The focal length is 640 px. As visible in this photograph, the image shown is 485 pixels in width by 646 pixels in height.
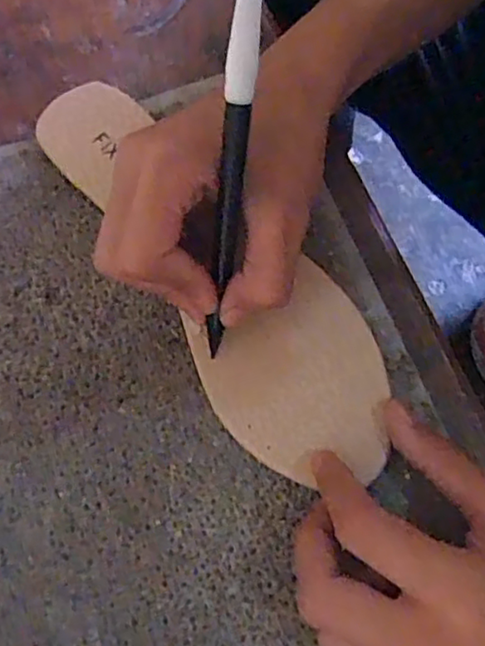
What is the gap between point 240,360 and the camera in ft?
0.953

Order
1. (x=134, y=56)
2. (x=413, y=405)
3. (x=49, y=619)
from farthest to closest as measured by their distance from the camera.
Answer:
(x=134, y=56) > (x=413, y=405) > (x=49, y=619)

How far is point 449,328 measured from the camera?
2.424ft

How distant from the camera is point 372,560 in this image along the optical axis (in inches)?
8.95

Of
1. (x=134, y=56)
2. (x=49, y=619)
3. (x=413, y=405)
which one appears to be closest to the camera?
(x=49, y=619)

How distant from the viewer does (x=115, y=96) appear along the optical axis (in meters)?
0.324

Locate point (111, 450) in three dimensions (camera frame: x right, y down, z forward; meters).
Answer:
(-0.056, 0.054, 0.282)

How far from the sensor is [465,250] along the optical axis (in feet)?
2.537

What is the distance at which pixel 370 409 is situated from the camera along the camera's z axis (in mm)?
284

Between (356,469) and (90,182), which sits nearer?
(356,469)

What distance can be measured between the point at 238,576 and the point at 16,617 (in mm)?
89

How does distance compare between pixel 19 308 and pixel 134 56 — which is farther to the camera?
pixel 134 56

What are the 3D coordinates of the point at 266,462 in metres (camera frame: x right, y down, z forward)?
(0.010, 0.059, 0.279)

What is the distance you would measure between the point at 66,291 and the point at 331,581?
6.68 inches

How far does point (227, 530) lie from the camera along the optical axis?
10.80 inches

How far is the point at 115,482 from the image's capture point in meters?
0.278

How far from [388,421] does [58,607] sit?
0.153 metres

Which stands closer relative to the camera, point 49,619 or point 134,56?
point 49,619

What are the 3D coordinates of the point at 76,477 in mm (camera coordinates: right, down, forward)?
(-70, 65, 278)

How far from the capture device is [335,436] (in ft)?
0.920

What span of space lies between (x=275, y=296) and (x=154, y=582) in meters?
0.125

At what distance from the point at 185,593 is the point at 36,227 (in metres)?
0.177

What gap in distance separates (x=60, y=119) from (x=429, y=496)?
9.79 inches
